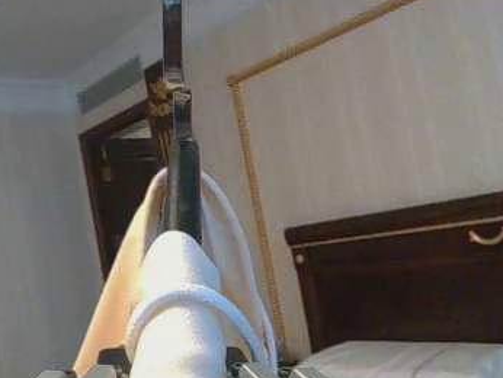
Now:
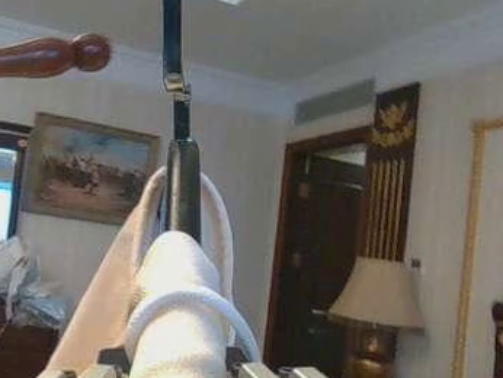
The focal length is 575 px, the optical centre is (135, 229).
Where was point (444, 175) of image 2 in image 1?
[217, 130]
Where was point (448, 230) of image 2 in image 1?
[234, 177]
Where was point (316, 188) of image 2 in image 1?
[116, 169]
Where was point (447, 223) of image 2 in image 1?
[231, 171]
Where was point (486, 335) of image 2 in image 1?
[286, 259]
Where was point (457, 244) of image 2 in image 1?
[244, 188]
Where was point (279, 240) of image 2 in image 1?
[98, 227]
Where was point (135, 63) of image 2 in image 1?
out of view
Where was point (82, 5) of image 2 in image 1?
out of view
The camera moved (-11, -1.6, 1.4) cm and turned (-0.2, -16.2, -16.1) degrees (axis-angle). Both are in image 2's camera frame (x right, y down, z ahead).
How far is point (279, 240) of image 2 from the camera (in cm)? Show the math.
Same point in image 1: (98, 227)
Lens distortion: small
With the camera's turn undone = (98, 227) rotated by (0.2, 16.2, 16.1) degrees = (263, 238)
Disparity in x = 263 - 279 = -16 px
Pixels from centre = 263 - 135 = 128 px
Depth = (focal length · move right - pixels from centre · move ahead) / disparity = (575 · (-11) - 128 · 1.4) / (-16) = (-6325 - 179.2) / (-16) = -6504.2 / (-16) = 406.5 cm
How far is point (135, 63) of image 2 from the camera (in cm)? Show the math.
Same point in image 1: out of view, so can't triangulate
Depth by eye ≈ 370.7 cm
